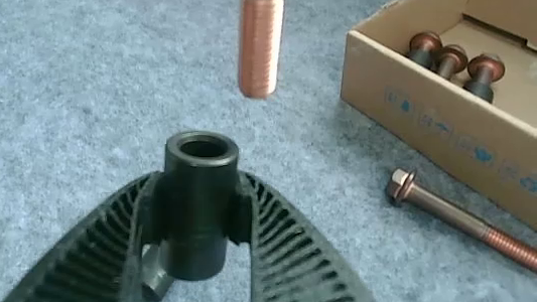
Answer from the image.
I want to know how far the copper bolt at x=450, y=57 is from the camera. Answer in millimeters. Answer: 290
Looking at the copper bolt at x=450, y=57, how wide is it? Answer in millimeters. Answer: 22
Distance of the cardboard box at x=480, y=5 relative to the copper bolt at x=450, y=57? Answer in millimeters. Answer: 72
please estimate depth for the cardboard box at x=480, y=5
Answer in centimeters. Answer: 33.2
